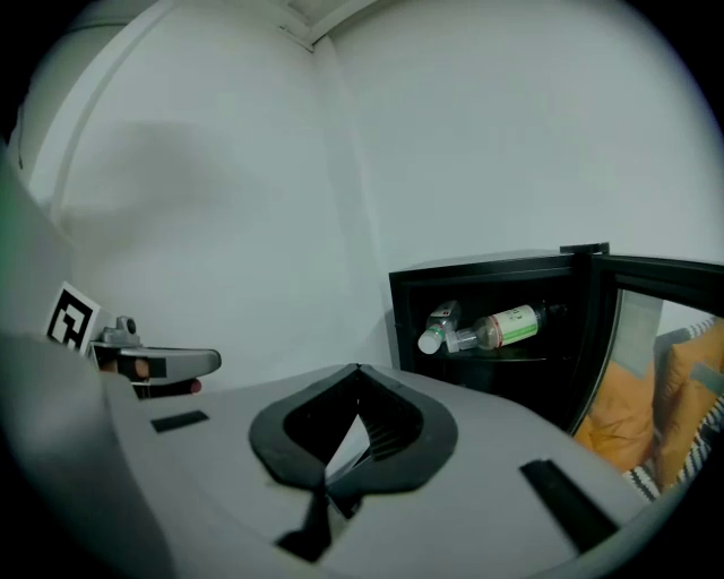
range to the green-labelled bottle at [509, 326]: 0.25 m
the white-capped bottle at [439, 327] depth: 0.33 m
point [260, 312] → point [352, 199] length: 0.55 m
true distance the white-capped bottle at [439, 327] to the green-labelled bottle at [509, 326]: 0.14 m
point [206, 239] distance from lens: 0.33 m
